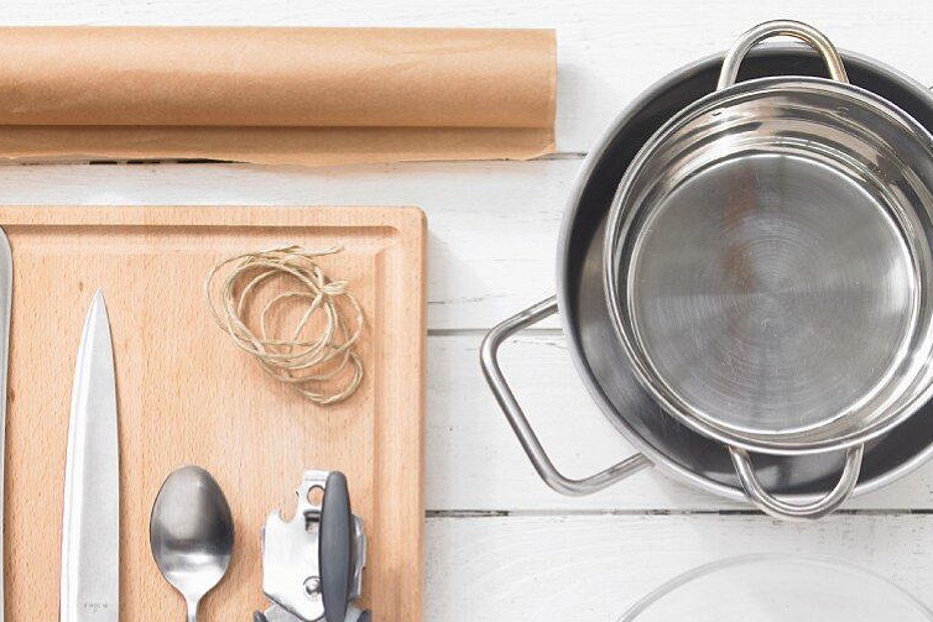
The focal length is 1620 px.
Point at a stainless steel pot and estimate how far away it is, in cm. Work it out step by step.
Pixel: (792, 262)
Edges: (764, 500), (780, 22)
Size in the image = sqrt((780 - 764)^2 + (500 - 22)^2) = 478 px
Physical size ≈ 22.6 cm
Distance from the camera = focal length * physical size / size in the image = 1620 * 22.6 / 478 = 76.6 cm
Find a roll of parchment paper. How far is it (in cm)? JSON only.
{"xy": [171, 93], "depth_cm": 77.5}
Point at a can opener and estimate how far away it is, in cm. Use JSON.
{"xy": [328, 607], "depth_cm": 73.1}
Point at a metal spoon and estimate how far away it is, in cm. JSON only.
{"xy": [192, 575], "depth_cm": 77.1}
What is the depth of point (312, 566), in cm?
74.8
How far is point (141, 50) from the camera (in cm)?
77.4
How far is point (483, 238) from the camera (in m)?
0.801
